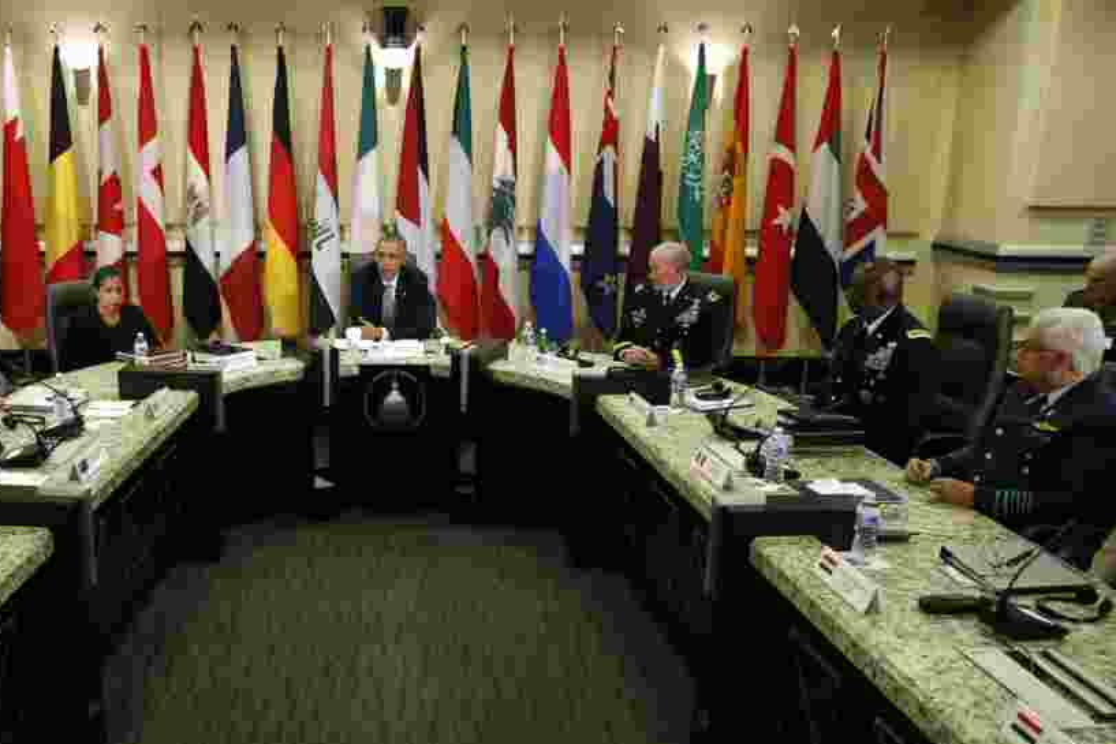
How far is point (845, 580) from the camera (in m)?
2.123
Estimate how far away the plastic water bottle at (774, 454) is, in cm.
283.6
